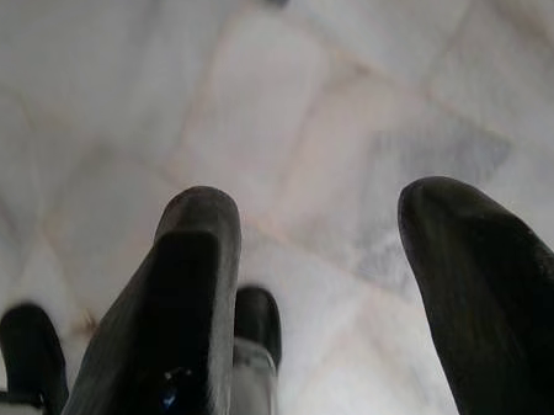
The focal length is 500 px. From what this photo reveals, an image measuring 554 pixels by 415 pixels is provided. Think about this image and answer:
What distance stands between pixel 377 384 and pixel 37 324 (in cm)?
43.4

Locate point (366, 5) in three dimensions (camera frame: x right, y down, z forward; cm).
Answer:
(11.9, -27.1, 66.0)

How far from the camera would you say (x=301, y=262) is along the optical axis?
649 millimetres

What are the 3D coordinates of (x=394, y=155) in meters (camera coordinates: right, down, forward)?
(0.153, -0.068, 0.655)

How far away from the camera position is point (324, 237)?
25.60 inches

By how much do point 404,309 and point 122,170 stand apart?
406mm

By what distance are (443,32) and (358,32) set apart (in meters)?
0.11

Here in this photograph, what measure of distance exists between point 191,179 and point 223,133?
7.3cm

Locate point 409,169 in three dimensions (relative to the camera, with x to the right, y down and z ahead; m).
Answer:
(0.171, -0.050, 0.655)

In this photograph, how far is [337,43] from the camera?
2.159 feet

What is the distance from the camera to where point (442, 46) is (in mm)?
661

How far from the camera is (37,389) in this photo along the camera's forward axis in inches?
22.23

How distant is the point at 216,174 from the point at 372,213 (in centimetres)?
20.9

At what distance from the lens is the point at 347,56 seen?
658mm

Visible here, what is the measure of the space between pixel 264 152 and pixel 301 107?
0.08m

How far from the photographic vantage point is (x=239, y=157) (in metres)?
0.65

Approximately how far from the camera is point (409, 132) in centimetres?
65.7

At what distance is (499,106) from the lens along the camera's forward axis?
2.164ft
